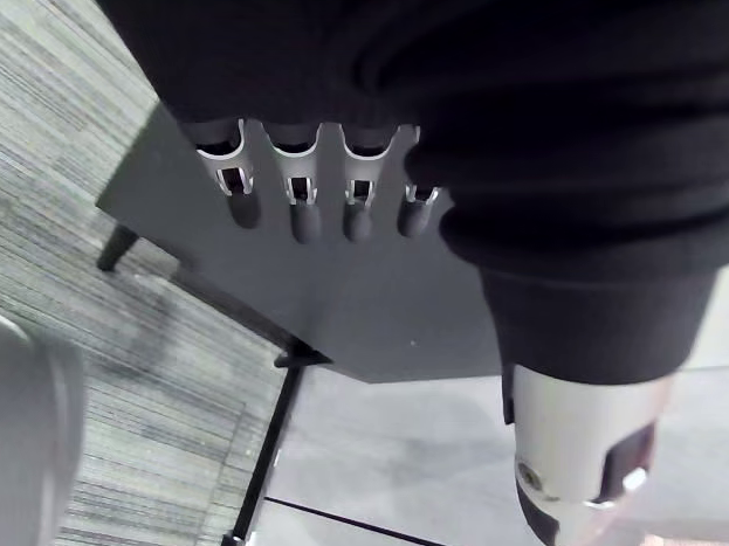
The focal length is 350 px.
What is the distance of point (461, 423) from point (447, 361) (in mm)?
94

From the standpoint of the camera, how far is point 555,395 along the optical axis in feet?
0.277

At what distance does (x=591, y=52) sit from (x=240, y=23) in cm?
5.1

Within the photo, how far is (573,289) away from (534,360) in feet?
0.086

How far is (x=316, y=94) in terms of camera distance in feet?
0.227

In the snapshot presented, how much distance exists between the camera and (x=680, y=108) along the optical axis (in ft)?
0.145

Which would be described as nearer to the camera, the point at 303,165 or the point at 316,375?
the point at 303,165

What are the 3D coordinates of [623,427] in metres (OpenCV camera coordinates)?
(0.067, 0.040, 0.088)

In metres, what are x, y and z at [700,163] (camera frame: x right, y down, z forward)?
(0.047, -0.015, 0.048)

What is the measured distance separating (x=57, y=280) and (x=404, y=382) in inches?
22.25

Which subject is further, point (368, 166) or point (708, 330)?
point (708, 330)

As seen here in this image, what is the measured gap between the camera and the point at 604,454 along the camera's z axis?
9.7 centimetres

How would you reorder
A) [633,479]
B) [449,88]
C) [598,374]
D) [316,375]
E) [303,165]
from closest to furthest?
[449,88] < [598,374] < [633,479] < [303,165] < [316,375]

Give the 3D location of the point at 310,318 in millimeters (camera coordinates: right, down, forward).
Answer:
(-77, 66, 505)

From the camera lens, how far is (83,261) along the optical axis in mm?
554

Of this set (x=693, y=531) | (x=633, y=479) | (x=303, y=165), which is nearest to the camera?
(x=633, y=479)

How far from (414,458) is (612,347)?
1.769 ft

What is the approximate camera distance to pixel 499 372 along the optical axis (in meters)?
0.503

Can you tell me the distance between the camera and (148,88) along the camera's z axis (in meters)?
0.675

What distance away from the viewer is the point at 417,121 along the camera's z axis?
0.065 m

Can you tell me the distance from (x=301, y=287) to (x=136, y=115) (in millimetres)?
490

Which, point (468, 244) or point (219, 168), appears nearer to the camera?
point (468, 244)

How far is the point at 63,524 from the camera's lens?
1.560 feet
